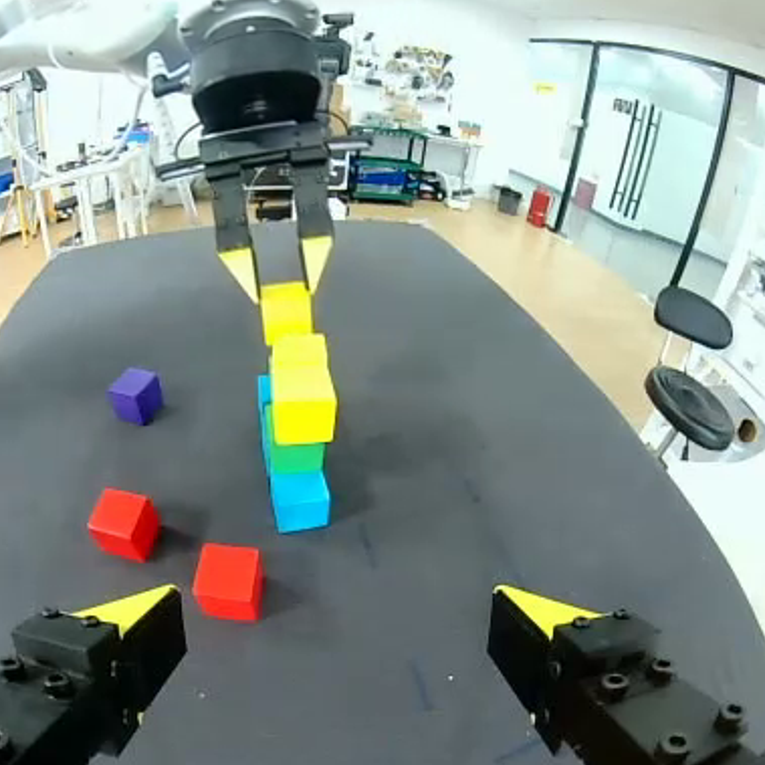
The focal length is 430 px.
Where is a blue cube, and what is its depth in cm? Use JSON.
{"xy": [301, 497], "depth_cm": 23.9}
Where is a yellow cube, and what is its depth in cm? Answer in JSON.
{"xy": [305, 402], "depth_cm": 20.5}
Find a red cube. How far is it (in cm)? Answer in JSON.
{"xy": [229, 574], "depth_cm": 19.8}
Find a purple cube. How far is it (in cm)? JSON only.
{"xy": [134, 396], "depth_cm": 28.2}
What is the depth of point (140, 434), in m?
0.30
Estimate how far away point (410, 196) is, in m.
3.62
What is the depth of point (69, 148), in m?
2.54
